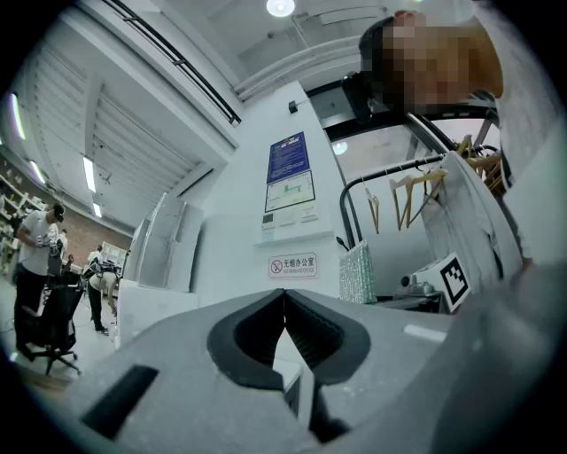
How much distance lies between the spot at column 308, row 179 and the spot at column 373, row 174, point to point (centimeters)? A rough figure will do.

33 centimeters

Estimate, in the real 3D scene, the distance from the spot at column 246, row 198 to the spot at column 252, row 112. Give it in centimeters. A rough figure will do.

231 centimeters

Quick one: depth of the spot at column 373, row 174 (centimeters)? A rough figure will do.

52 centimeters

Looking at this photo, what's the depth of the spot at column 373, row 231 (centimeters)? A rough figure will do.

61 centimeters

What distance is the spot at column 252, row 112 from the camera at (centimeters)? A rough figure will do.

210 centimeters

